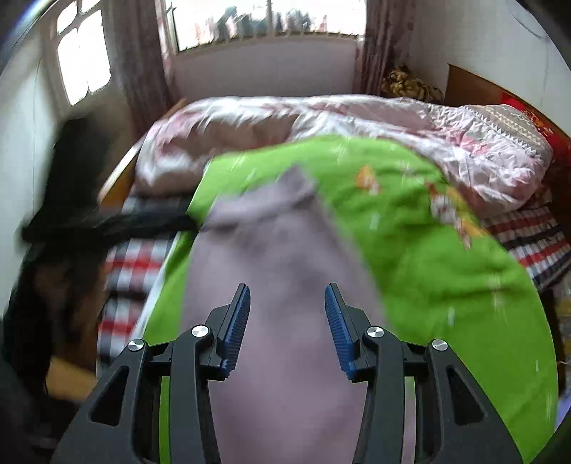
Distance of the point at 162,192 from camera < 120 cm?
Yes

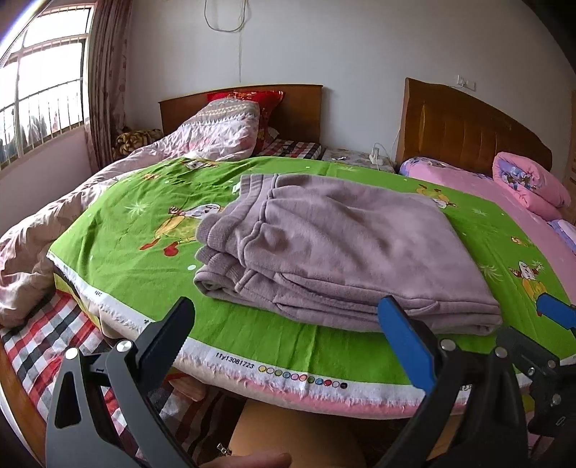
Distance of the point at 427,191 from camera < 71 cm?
Yes

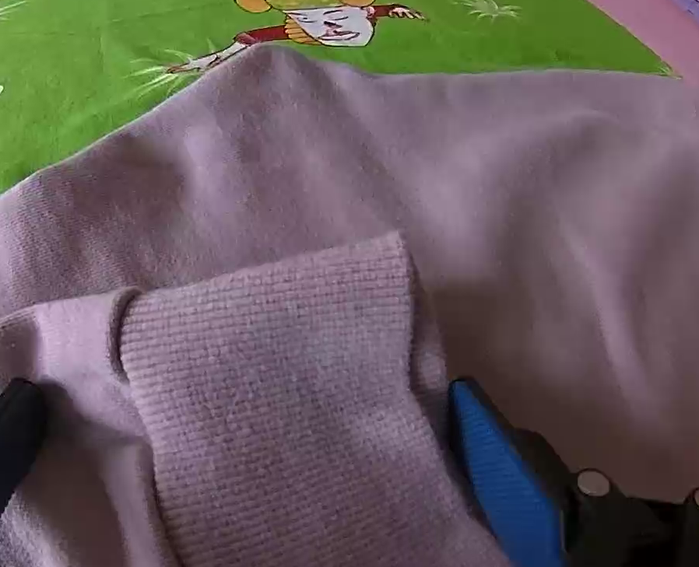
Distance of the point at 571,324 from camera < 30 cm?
Yes

